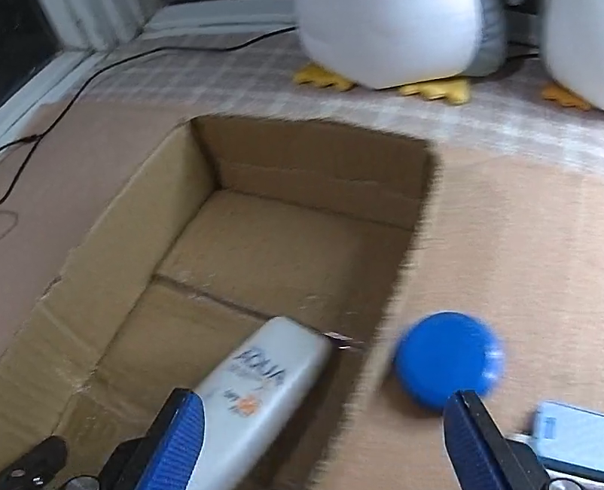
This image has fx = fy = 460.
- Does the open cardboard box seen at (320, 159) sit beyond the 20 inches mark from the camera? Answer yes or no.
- no
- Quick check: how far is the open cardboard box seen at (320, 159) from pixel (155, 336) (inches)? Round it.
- roughly 6 inches
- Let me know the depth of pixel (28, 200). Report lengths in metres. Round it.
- roughly 0.39 metres
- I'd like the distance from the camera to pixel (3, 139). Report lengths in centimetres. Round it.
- roughly 49 centimetres
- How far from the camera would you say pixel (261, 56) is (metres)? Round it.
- roughly 0.46 metres
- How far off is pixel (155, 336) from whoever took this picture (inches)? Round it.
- roughly 10 inches
